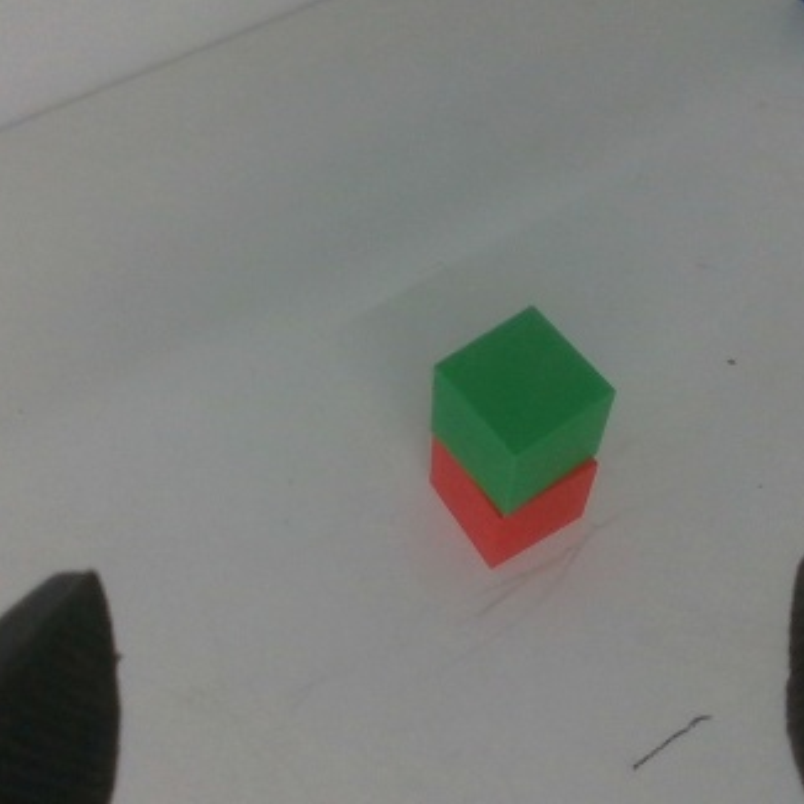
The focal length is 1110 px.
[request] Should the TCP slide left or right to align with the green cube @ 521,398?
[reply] right
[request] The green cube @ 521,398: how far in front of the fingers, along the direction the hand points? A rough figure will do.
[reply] 11 in
